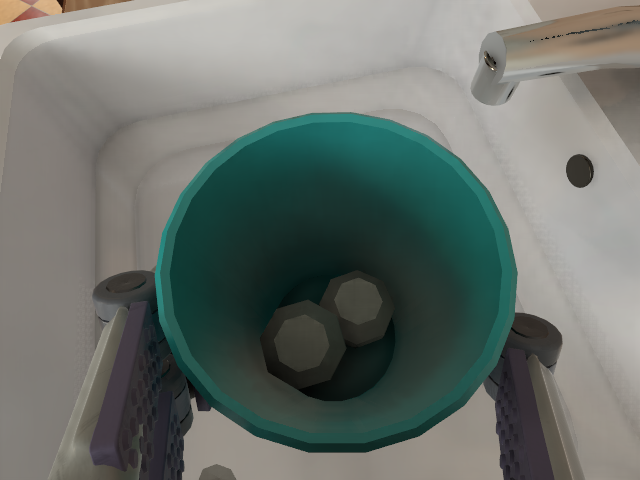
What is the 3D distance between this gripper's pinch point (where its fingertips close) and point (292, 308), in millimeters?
15

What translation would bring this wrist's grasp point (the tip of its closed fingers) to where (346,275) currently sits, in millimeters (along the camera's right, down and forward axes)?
(7, -2, 25)

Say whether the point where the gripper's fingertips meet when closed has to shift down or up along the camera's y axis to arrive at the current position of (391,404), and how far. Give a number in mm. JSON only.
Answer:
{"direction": "down", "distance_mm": 23}

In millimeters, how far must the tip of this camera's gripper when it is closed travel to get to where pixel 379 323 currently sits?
27

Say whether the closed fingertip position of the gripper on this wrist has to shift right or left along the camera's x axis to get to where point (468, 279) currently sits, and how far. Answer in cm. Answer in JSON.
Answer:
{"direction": "right", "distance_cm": 3.2}

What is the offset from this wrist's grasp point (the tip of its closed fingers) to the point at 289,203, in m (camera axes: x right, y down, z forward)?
(-0.014, -0.028, -0.010)

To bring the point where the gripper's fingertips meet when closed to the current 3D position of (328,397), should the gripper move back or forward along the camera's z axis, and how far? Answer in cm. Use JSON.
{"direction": "forward", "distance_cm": 2.6}

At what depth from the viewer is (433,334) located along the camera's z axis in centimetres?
11.4

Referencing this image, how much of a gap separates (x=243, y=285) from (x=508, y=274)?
8.1 cm

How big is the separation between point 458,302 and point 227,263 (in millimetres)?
64

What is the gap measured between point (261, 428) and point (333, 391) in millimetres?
97

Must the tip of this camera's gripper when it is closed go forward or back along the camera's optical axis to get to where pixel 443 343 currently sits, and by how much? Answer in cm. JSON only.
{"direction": "back", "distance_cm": 3.1}

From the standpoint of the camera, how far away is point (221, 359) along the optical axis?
0.298ft

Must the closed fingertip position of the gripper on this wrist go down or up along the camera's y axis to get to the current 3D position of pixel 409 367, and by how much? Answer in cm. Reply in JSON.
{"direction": "down", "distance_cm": 2.4}

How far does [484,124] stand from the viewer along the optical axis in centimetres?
33.8

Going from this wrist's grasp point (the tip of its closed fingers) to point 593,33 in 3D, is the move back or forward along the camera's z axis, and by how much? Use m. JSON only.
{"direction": "forward", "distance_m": 0.045}

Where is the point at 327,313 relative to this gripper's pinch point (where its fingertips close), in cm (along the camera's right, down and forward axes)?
(-0.1, 0.9, 0.3)

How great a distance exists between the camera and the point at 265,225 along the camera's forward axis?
12.3cm

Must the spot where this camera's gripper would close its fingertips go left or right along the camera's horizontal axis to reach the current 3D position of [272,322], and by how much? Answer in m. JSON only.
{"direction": "left", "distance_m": 0.020}

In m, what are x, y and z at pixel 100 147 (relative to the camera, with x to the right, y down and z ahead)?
(-0.194, -0.082, 0.346)
